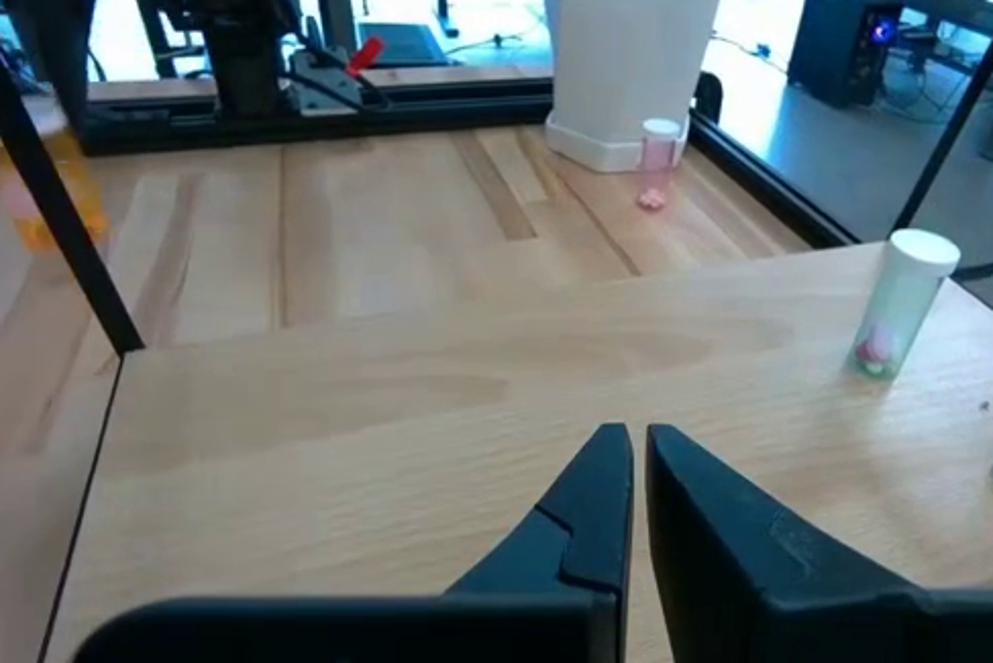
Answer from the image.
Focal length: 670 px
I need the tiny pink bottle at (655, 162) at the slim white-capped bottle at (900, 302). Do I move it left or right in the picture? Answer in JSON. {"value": "right"}
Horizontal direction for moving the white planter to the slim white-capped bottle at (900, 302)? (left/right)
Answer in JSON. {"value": "right"}
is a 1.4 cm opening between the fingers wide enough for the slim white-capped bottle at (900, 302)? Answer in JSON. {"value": false}
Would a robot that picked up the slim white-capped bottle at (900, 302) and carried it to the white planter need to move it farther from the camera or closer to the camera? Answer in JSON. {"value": "farther"}
